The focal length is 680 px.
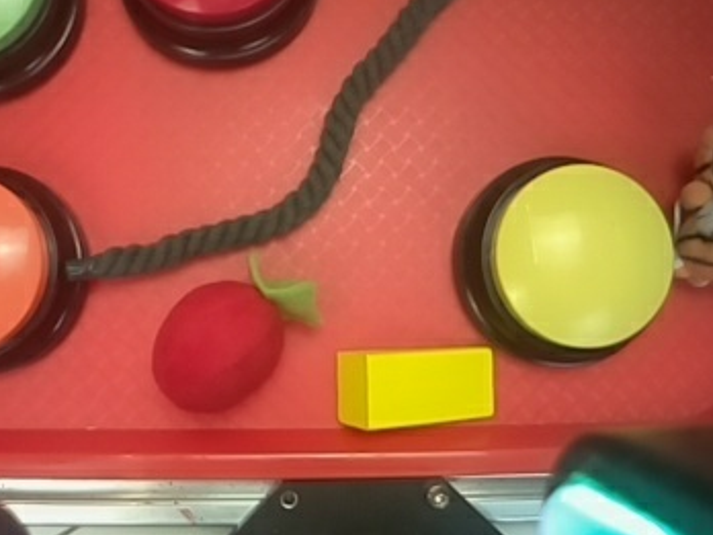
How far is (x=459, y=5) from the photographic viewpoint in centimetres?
30.7

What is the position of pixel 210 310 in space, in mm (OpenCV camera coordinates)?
(-55, 16, 250)

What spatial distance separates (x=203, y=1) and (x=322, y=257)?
112mm

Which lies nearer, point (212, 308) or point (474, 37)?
point (212, 308)

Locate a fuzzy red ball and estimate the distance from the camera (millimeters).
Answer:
(220, 349), 247 millimeters

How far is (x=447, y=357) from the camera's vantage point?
0.918 ft

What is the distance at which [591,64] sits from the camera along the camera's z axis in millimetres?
311

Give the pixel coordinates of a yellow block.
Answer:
(414, 390)

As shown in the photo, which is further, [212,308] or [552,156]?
[552,156]

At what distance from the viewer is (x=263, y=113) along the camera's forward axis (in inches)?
11.52

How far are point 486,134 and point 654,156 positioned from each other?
77 millimetres

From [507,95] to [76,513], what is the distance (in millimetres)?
260

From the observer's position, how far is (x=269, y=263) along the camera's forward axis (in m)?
0.284

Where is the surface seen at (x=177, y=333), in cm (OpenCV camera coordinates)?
(-6.7, 2.4, 25.1)

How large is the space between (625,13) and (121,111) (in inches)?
9.10

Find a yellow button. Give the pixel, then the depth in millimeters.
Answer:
(580, 257), 265 millimeters

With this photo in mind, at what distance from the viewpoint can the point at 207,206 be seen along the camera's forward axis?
0.286m

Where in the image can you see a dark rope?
(337, 146)

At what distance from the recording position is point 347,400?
278 millimetres

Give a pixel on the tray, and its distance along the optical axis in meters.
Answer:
[646,1], 0.318 meters

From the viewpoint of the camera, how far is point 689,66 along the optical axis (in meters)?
0.317
